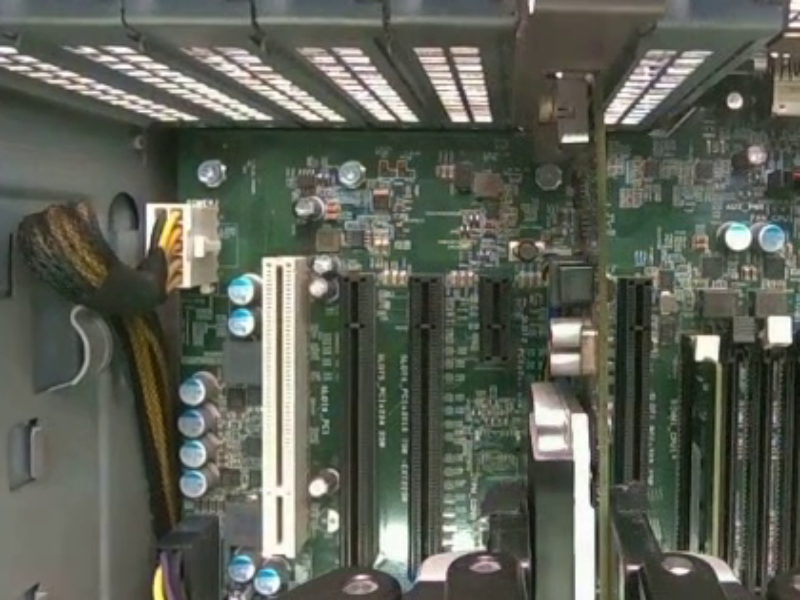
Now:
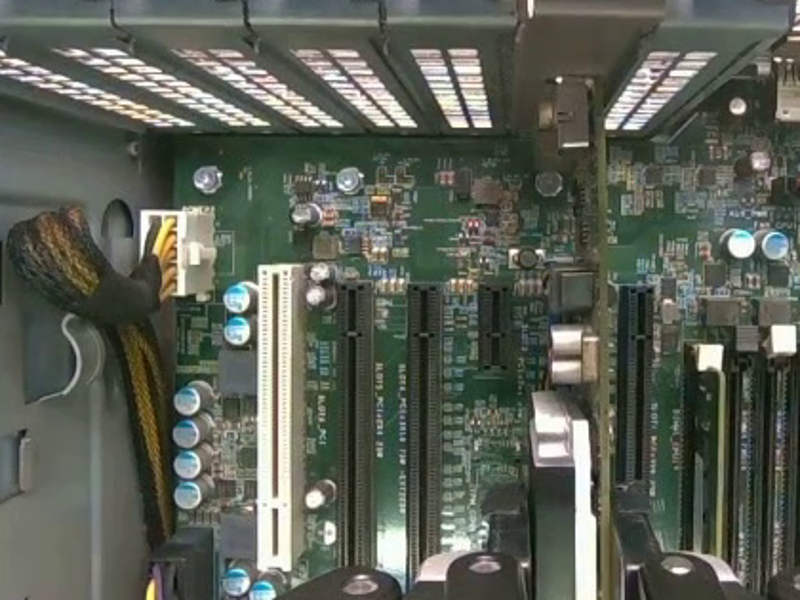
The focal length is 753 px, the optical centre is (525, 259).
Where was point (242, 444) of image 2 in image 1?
[247, 434]
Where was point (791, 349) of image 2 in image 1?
[787, 340]
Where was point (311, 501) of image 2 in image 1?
[314, 490]
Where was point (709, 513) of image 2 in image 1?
[706, 501]
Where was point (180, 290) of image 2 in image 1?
[185, 282]
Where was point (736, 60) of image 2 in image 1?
[732, 57]
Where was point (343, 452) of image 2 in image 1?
[346, 442]
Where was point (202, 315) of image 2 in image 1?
[207, 306]
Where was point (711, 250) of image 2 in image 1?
[708, 243]
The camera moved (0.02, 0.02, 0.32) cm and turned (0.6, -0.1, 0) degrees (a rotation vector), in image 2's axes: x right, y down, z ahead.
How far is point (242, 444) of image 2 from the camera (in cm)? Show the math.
Same point in image 1: (247, 434)
Lens distortion: small
Without the rotation = (247, 434) rotated by (-0.6, 0.1, 0) degrees = (248, 442)
Disparity in x = 248 - 242 = 6 px, too small to triangulate
Depth ≈ 21.8 cm
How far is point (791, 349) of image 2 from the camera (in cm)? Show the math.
Same point in image 1: (787, 340)
Lens distortion: small
Without the rotation = (787, 340) rotated by (-0.6, 0.1, 0) degrees = (789, 348)
Disparity in x = 789 - 791 = -2 px, too small to triangulate
Depth ≈ 20.1 cm
